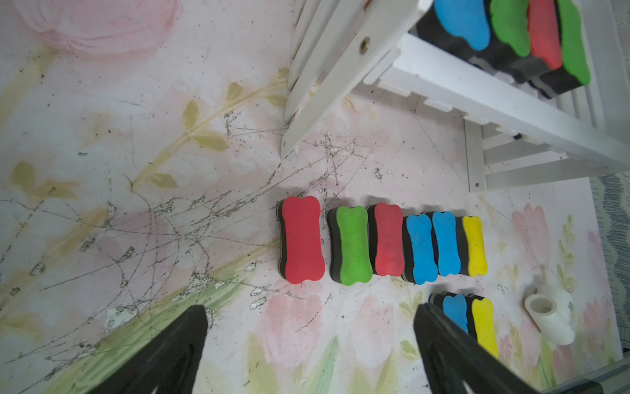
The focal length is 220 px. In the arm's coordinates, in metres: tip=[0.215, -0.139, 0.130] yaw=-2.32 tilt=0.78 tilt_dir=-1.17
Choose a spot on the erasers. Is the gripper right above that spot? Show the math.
Erasers: at (351, 245)
Where the gripper would land: (263, 279)
Offset right in the image ≈ 0.080 m
Offset up in the image ≈ 0.028 m
Image right, in the arm's axes = (cos(yaw), sin(yaw)) = (cos(-2.32), sin(-2.32)) = (-0.681, -0.732)
Image up, in the arm's axes = (-sin(yaw), cos(yaw)) = (0.732, -0.681)
Move = offset right × image right + offset up × image up = 0.080 × (-0.681, -0.732) + 0.028 × (0.732, -0.681) = (-0.034, -0.078) m
Target = tip + move = (0.215, -0.139) + (-0.034, -0.078) = (0.181, -0.217) m
Distance to move = √((-0.034)² + (-0.078)²) = 0.085 m
Lined up (within 0.02 m)? 0.085 ≥ 0.02, so no
